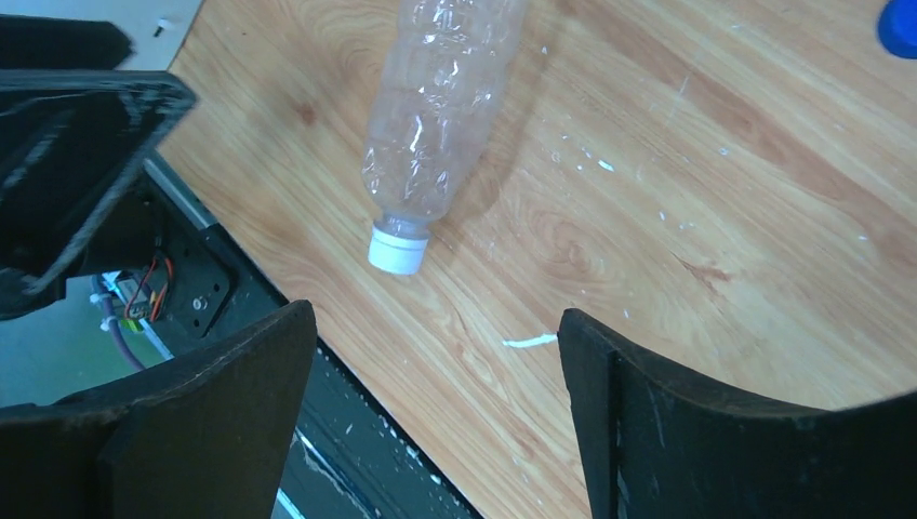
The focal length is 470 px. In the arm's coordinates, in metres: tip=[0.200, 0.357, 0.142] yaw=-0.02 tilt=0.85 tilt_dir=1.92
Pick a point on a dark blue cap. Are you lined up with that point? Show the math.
Dark blue cap: pixel (892, 42)
Spot straight below the gripper: (530, 267)
Error right in the picture ≈ 0.151 m
Error up in the picture ≈ 0.099 m
Picture right, in the arm's axes = (cos(yaw), sin(yaw)) = (cos(-0.02), sin(-0.02)) = (1.000, -0.020)
Picture up, in the arm's axes = (-sin(yaw), cos(yaw)) = (0.020, 1.000)
Move = error right * picture right + error up * picture up = 0.151 * (1.000, -0.020) + 0.099 * (0.020, 1.000) = (0.153, 0.096) m
Target = tip + move = (0.200, 0.357) + (0.153, 0.096) = (0.353, 0.453) m
Length of the move = sqrt(0.153^2 + 0.096^2) = 0.181 m
Lined up (within 0.02 m)? 0.181 >= 0.02, so no
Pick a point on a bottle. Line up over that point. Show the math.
Bottle: pixel (456, 43)
Spot straight below the gripper: (530, 267)
Error right in the picture ≈ -0.026 m
Error up in the picture ≈ 0.113 m
Picture right, in the arm's axes = (cos(yaw), sin(yaw)) = (cos(-0.02), sin(-0.02)) = (1.000, -0.020)
Picture up, in the arm's axes = (-sin(yaw), cos(yaw)) = (0.020, 1.000)
Move = error right * picture right + error up * picture up = -0.026 * (1.000, -0.020) + 0.113 * (0.020, 1.000) = (-0.024, 0.114) m
Target = tip + move = (0.200, 0.357) + (-0.024, 0.114) = (0.176, 0.471) m
Length of the move = sqrt((-0.024)^2 + 0.114^2) = 0.116 m
Lined up to begin with (within 0.02 m)? 0.116 >= 0.02, so no
